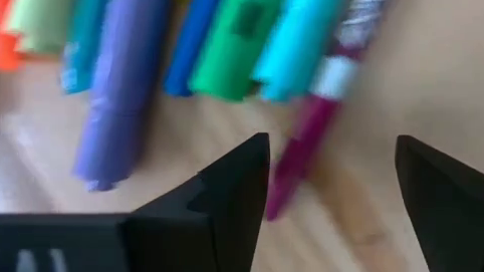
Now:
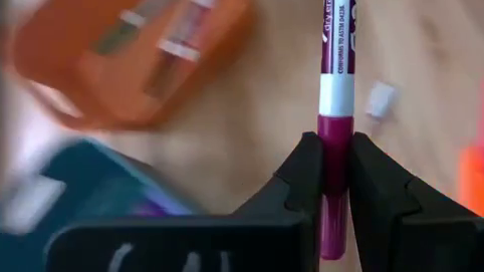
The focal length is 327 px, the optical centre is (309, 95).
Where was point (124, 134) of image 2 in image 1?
out of view
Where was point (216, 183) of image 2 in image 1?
out of view
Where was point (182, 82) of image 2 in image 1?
out of view
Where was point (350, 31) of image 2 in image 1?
moved
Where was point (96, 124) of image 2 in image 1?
out of view
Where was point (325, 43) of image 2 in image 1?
moved
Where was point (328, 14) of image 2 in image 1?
moved
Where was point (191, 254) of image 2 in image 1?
on the gripper
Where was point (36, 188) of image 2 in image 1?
out of view
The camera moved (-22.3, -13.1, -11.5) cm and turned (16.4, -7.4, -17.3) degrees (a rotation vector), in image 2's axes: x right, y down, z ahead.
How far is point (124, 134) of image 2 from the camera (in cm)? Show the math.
Same point in image 1: out of view, so can't triangulate
Depth ≈ 32.3 cm
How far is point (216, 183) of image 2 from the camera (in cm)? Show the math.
Same point in image 1: out of view, so can't triangulate
Depth ≈ 29.7 cm
